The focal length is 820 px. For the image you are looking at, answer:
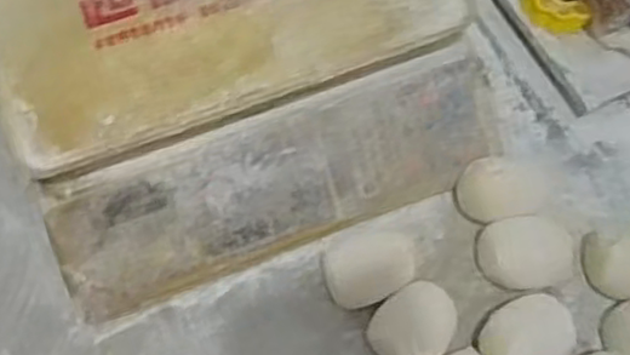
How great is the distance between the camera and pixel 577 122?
2.178 feet

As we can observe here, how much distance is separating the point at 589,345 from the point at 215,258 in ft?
0.896

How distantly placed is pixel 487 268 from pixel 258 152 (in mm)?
184

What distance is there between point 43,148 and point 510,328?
0.328 meters

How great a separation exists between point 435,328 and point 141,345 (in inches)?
8.10

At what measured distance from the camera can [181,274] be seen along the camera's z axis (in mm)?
581

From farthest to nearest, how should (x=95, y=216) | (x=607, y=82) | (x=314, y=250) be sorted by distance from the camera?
(x=607, y=82) > (x=314, y=250) > (x=95, y=216)

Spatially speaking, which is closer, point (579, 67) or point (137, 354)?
point (137, 354)

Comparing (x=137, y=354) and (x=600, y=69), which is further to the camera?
(x=600, y=69)

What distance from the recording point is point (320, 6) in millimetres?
579

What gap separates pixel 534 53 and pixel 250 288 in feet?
1.001

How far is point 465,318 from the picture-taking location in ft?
1.968

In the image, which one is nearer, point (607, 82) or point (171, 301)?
point (171, 301)

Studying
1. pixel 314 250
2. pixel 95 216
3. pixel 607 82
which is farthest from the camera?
pixel 607 82

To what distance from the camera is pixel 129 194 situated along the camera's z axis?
55.2 cm

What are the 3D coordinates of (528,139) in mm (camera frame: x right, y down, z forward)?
(170, -29, 658)

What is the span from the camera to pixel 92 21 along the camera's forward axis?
0.578 meters

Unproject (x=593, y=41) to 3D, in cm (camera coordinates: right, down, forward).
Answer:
(22.7, -11.0, 67.9)

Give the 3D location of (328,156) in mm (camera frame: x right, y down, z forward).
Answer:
(10, -14, 586)

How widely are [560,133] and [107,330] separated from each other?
0.380m

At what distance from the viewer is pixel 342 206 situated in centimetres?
60.1

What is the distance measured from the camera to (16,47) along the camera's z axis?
56.4 centimetres

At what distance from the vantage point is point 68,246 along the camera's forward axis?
0.550m
